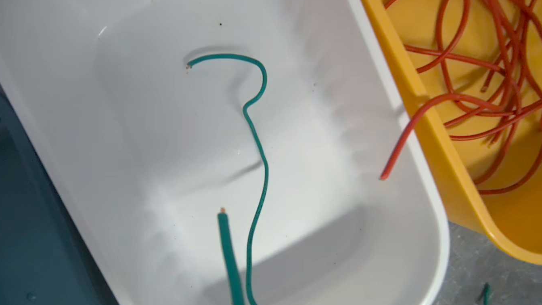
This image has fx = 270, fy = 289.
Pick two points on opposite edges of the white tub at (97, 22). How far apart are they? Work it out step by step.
True span ≈ 16.4 cm
Edges: (65, 204), (387, 68)
Span in pixels = √((387 - 65)² + (204 - 68)²) = 350 px
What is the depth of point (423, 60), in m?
0.195
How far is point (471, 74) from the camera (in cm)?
19.8
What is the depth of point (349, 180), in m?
0.197
